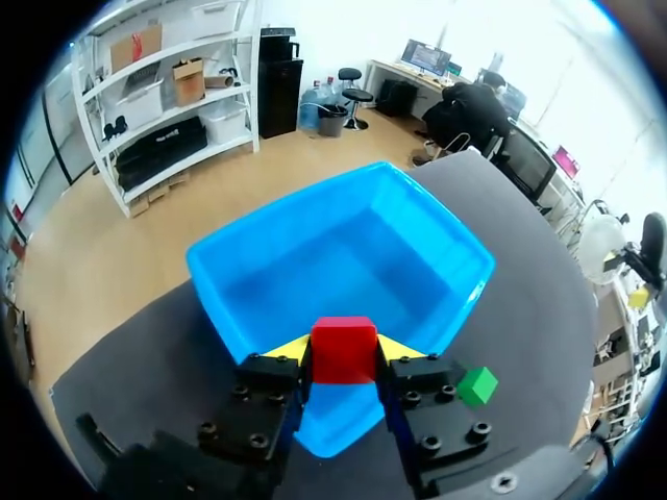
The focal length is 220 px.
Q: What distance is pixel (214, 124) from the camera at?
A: about 42 inches
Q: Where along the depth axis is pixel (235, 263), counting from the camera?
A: about 7 inches
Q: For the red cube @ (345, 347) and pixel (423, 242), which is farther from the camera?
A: pixel (423, 242)
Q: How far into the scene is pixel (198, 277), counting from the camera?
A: about 5 inches
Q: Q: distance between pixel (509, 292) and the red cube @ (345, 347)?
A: about 12 inches
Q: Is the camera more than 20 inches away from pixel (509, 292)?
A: nope
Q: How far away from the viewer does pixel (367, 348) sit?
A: about 4 inches
